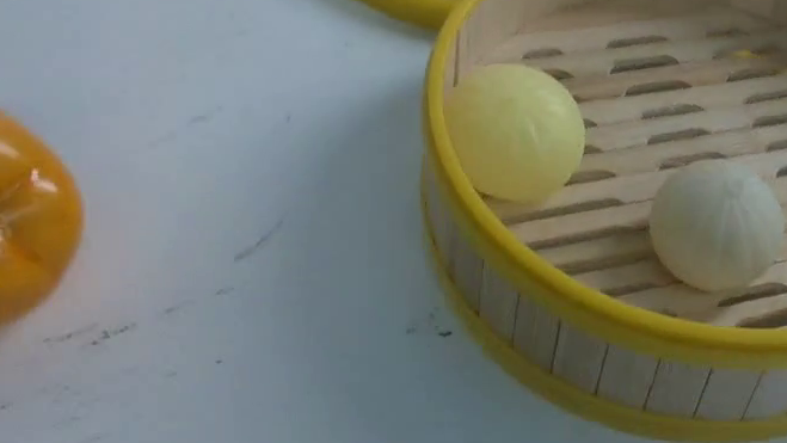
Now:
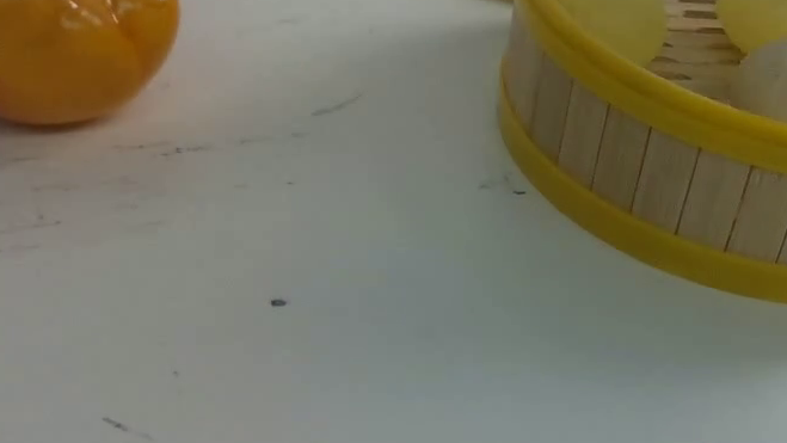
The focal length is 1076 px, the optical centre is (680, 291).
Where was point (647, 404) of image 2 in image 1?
out of view
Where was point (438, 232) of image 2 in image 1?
[366, 403]
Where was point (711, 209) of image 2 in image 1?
[626, 381]
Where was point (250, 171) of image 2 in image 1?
[177, 351]
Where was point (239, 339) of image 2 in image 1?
out of view
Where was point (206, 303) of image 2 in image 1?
out of view
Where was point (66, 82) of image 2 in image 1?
out of view
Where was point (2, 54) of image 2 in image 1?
out of view
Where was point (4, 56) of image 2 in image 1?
out of view
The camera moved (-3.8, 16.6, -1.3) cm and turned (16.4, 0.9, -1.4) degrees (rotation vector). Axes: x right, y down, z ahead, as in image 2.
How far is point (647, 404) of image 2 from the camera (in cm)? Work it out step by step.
Same point in image 1: out of view, so can't triangulate
Estimated depth ≈ 33.3 cm
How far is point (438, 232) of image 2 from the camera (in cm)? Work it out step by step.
Same point in image 1: (366, 403)
Lens distortion: small
With the camera's turn undone = (366, 403) rotated by (-16.4, -0.9, 1.4) degrees = (316, 726)
Disparity in y = 726 − 232 = 494 px
Pixels from centre = 726 − 291 = 435 px
Depth = (focal length × move down − pixels from centre × move ahead) ÷ disparity = (1076 × 16.6 − 435 × (-1.3)) ÷ 494 = (17861.6 − (-565.5)) ÷ 494 = 18427.1 ÷ 494 = 37.3 cm
